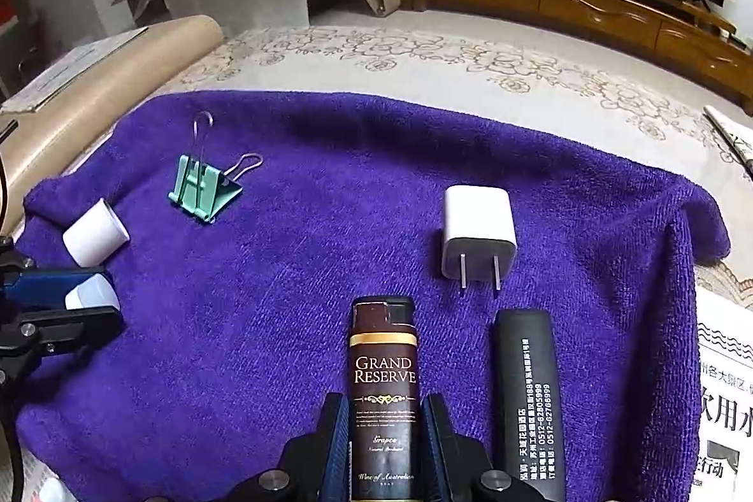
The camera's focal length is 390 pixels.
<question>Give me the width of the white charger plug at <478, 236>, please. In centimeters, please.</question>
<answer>2.7</answer>
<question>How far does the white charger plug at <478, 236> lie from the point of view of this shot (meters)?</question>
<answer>0.134</answer>
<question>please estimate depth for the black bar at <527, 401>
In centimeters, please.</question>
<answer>11.7</answer>
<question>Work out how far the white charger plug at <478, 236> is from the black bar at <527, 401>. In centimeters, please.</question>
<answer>5.9</answer>
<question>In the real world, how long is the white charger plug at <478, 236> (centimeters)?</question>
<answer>3.8</answer>
